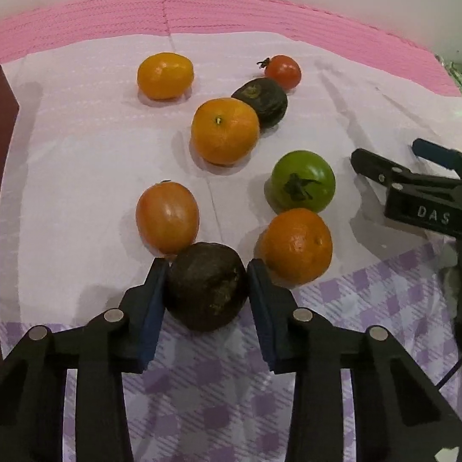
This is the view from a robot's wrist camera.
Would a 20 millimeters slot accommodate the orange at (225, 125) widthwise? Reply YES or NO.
NO

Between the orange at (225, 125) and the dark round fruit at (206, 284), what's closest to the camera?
dark round fruit

